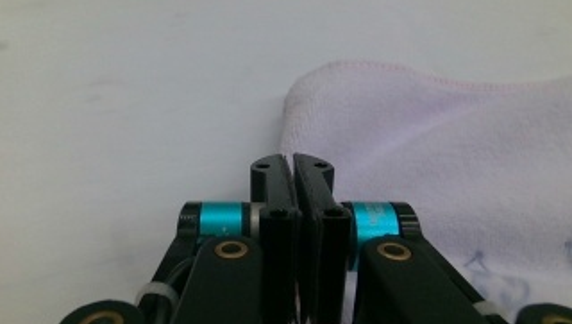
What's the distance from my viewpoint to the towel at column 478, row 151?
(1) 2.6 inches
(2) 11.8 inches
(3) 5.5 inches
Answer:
3
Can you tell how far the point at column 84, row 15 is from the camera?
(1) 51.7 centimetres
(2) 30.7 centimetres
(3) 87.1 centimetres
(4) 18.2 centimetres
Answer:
4
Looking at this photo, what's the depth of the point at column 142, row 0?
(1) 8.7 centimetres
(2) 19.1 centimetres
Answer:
2
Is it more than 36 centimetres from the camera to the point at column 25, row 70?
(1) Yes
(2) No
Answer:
2
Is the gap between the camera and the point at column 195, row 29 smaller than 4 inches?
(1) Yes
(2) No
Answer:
2
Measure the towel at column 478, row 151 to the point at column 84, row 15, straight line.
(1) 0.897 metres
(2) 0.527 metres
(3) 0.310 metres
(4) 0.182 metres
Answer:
4
